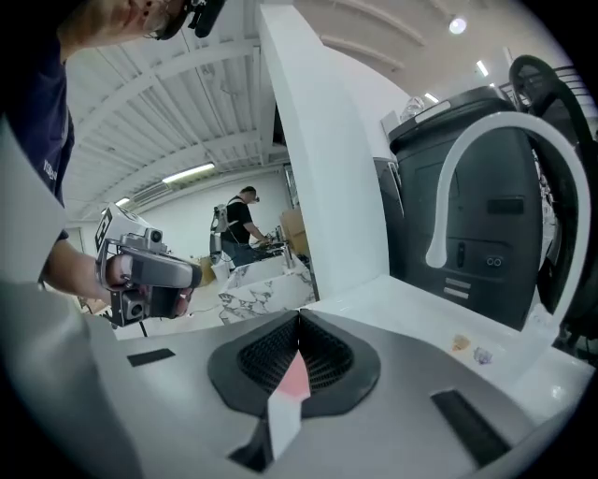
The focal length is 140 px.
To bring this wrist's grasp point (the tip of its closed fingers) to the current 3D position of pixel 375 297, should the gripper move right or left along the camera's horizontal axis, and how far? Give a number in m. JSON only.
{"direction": "right", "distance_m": 0.234}

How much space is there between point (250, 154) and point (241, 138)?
739 millimetres

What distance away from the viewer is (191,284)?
118 mm

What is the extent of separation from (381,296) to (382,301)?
0.080 ft

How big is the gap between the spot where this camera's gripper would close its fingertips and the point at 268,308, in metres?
0.63

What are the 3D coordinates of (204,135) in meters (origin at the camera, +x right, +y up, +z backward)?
(-1.664, 1.832, -1.820)

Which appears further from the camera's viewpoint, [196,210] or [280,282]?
[196,210]

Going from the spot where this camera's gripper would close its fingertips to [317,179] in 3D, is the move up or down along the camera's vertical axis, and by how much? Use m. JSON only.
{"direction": "up", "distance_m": 0.230}

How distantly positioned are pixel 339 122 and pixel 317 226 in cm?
36.1

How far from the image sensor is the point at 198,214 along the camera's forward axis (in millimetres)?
3285

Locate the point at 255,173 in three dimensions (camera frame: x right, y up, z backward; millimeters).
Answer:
(-1185, 1784, -3432)

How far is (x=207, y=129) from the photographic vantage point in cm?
172.6

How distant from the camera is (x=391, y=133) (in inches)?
15.58

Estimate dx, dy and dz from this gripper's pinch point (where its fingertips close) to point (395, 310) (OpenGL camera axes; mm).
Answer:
(257, -128, -202)

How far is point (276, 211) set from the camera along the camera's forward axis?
3.62 metres

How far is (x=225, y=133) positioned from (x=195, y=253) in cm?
301.0

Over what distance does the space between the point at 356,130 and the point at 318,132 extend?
0.15 meters

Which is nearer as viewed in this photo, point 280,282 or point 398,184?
point 280,282

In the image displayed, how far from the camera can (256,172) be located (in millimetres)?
3429

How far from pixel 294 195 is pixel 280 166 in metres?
1.89

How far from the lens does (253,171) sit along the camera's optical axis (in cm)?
340.2

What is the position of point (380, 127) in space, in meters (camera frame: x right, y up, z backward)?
(1.041, 1.471, -1.394)

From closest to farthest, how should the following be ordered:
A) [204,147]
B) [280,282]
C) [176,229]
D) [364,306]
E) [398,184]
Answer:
1. [364,306]
2. [280,282]
3. [398,184]
4. [204,147]
5. [176,229]

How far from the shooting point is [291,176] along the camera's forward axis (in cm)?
217.7

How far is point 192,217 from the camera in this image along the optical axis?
3257 mm

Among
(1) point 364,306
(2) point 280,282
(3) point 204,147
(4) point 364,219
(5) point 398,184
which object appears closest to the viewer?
(1) point 364,306

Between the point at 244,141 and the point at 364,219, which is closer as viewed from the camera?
the point at 364,219
